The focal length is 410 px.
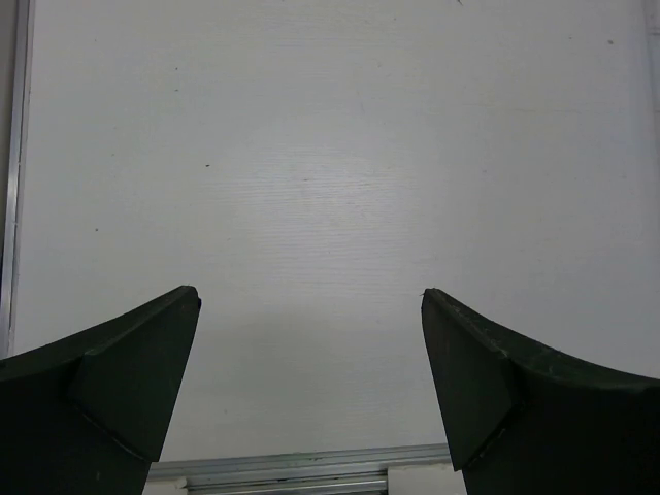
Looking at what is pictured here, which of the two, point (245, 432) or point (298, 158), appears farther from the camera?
point (298, 158)

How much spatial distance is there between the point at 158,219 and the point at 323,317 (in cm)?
20.8

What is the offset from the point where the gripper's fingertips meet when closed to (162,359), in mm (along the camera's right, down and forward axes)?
(-43, 16, -29)

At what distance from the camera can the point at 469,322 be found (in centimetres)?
10.5

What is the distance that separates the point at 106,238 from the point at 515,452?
17.57 inches

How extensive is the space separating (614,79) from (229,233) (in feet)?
1.702

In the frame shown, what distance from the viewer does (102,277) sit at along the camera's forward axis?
0.426 m

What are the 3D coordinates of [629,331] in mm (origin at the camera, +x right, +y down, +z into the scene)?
(361, 94, 470)

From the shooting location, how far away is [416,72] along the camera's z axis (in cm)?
48.6

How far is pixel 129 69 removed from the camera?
0.454m

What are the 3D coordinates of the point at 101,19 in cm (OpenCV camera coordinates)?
(-25.3, -26.6, 45.9)

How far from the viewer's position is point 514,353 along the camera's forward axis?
8.4 centimetres

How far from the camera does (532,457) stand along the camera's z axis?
0.072 metres

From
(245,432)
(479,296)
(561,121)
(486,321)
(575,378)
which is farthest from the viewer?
(561,121)

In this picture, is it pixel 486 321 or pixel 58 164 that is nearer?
pixel 486 321

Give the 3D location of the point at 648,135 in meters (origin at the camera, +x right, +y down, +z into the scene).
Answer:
(0.412, -0.146, 0.506)

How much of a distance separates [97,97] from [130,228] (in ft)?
0.506

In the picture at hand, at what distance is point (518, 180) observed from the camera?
1.577ft

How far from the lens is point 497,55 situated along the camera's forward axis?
0.500 metres

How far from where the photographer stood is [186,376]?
42.1 cm

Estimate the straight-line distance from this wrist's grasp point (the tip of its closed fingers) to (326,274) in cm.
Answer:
29.7

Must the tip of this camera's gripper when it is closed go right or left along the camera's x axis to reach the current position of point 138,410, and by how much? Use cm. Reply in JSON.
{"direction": "left", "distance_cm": 4.3}

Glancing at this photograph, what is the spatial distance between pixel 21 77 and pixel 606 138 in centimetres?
69.6

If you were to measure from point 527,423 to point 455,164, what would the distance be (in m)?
0.442

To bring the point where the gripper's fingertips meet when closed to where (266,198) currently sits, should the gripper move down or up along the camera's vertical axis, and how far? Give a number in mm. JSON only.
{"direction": "up", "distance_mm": 76}

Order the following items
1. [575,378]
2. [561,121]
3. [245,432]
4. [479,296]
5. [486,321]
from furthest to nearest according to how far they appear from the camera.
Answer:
[561,121] > [479,296] > [245,432] > [486,321] > [575,378]

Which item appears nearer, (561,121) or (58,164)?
(58,164)
